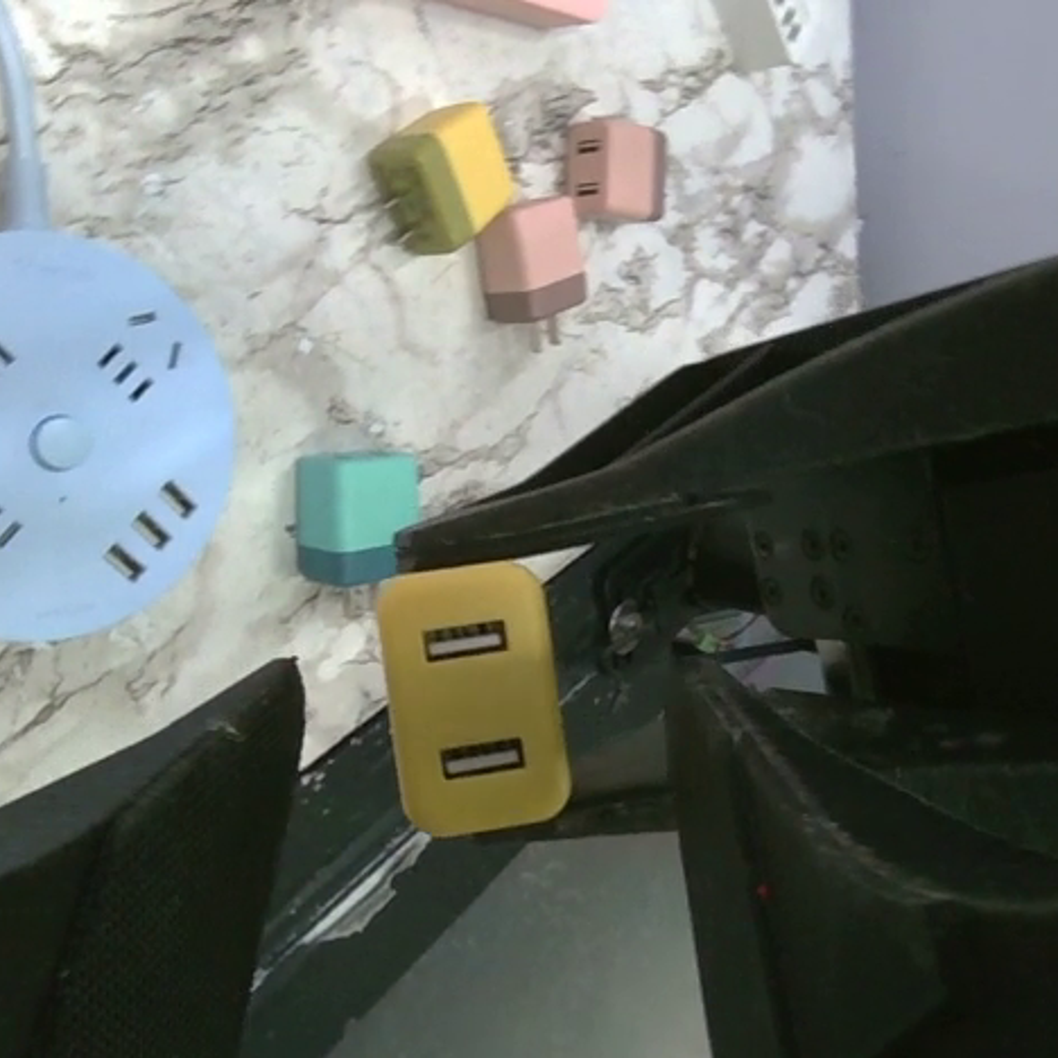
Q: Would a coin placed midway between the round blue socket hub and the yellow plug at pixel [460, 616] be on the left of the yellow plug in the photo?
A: Yes.
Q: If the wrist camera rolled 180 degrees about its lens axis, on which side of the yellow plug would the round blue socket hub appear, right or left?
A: Right.
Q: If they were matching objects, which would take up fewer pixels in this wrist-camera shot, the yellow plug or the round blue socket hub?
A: The round blue socket hub.
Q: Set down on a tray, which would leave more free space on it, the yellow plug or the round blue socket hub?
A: The yellow plug.
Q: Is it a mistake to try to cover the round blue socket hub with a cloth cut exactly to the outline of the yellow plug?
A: Yes.
